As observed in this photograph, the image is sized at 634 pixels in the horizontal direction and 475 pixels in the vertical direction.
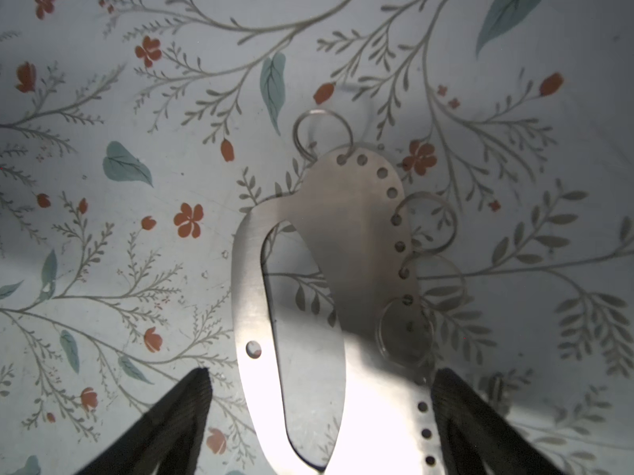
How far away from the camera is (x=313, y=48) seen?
113 mm

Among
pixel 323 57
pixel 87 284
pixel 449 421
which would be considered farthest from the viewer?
pixel 87 284

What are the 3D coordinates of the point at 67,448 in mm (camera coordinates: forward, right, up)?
(154, -138, -110)

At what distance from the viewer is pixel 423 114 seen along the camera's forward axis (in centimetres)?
10.4

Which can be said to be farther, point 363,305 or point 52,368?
point 52,368

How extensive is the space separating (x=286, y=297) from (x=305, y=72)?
0.093 meters

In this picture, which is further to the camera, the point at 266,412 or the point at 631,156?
the point at 266,412

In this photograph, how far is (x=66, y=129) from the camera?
0.145 meters

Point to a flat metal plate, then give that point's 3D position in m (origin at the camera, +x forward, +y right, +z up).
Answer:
(350, 254), at (0.114, 0.014, -0.007)

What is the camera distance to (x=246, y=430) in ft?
0.422

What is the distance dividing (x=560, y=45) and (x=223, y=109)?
13.5 centimetres

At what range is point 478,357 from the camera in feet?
0.342

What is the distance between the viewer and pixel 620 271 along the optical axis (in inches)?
3.64

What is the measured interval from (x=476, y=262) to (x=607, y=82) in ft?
0.240

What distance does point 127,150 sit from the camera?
0.137 metres

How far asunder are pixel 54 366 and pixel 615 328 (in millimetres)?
262

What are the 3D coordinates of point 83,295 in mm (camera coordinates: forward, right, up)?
(147, -125, -29)

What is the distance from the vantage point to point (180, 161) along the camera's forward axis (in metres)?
0.130
